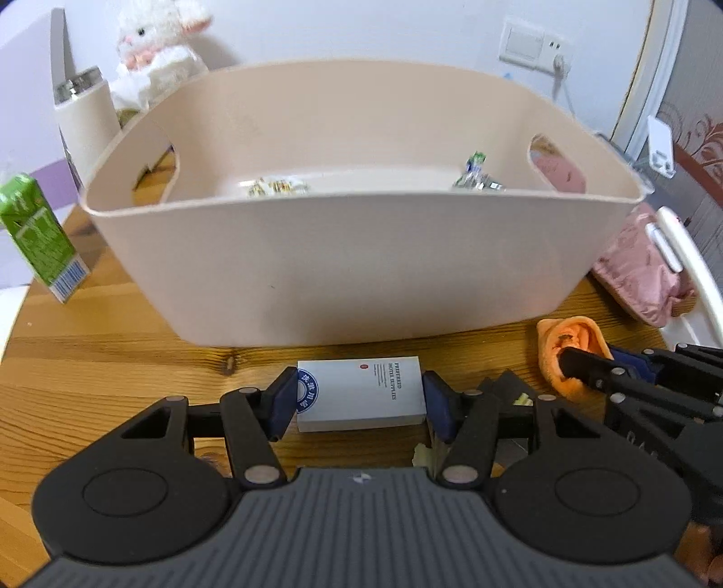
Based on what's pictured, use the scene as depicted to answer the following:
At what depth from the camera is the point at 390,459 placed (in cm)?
16.3

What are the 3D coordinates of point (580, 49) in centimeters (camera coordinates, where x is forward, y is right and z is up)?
(44.6, 44.1, 51.6)

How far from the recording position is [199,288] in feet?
0.448

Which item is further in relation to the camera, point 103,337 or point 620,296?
point 620,296

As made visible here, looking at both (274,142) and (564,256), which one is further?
(274,142)

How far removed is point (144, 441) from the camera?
0.062 meters

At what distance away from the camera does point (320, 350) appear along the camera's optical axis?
19.9cm

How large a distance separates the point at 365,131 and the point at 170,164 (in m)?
0.239

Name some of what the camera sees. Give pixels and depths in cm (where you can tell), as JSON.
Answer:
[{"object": "large beige storage bin", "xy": [362, 253], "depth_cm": 12.5}, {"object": "small white box", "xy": [366, 394], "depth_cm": 14.3}, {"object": "round wooden table", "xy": [113, 362], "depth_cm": 18.2}, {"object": "green carton", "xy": [39, 235]}, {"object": "white plush lamb", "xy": [156, 50], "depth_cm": 29.1}, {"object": "cream tumbler", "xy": [88, 122]}]

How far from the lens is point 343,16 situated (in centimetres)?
39.6

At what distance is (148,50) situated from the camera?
0.286m

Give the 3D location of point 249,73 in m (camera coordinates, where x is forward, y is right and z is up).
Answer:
(0.215, -0.094, 0.180)

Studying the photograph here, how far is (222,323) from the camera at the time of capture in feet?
0.534

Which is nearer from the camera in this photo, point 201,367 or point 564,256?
point 564,256

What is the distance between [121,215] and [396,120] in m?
0.245

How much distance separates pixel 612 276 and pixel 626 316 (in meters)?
0.046

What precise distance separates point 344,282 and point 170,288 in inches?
3.14

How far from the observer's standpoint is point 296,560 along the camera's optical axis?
39 mm
